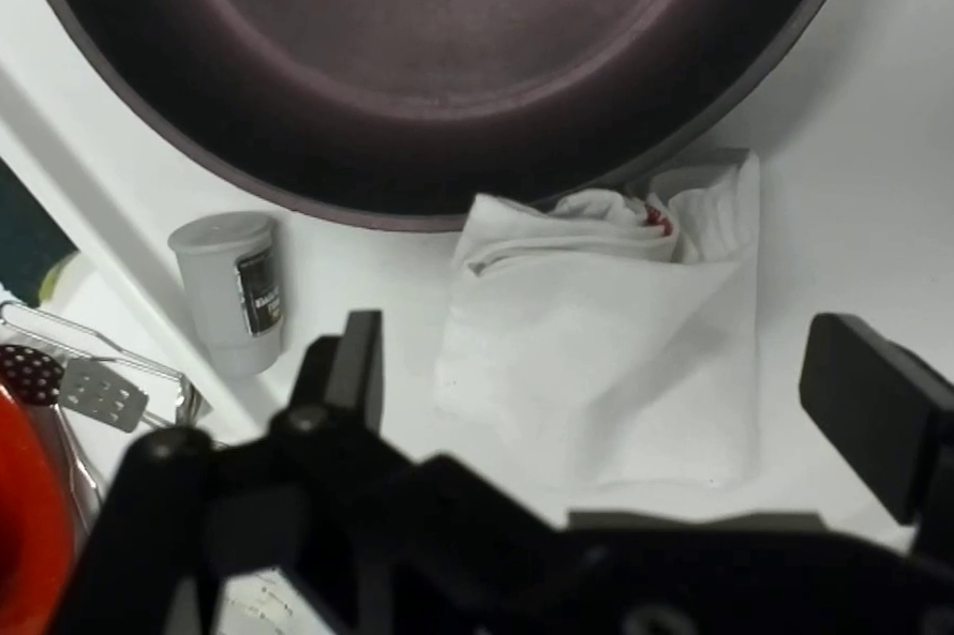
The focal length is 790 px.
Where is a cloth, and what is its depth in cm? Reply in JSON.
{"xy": [596, 360], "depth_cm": 28.5}
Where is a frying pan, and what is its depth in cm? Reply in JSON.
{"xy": [405, 36], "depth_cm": 33.5}
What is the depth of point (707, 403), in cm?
32.1
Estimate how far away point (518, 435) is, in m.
0.33
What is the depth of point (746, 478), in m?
0.35
